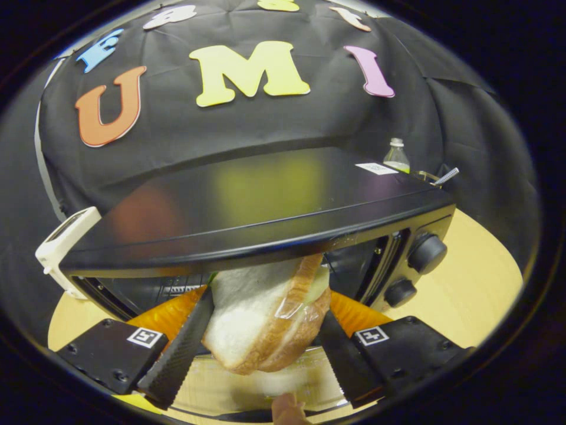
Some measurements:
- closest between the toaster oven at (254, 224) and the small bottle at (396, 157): the toaster oven
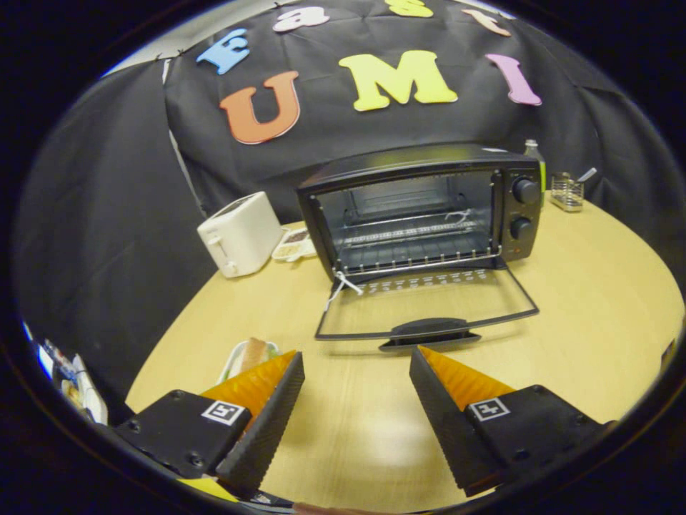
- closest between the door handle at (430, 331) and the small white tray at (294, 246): the door handle
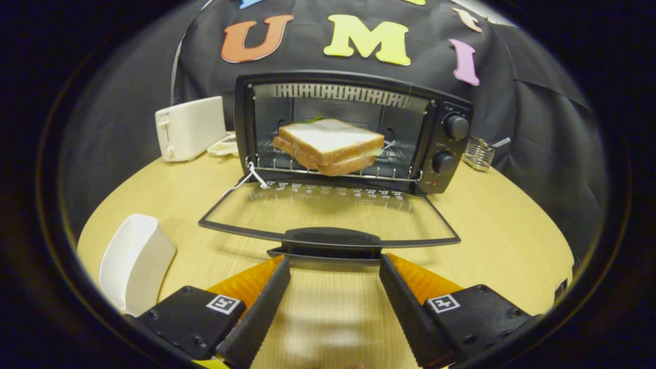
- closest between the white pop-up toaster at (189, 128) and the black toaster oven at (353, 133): the black toaster oven
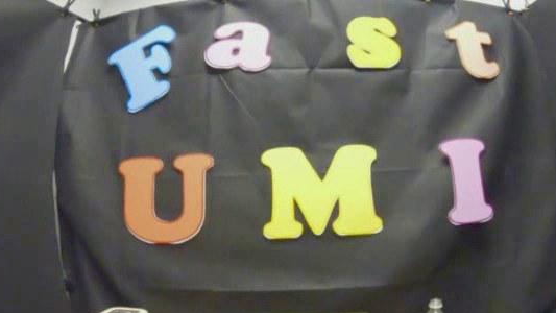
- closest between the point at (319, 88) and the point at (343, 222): the point at (343, 222)
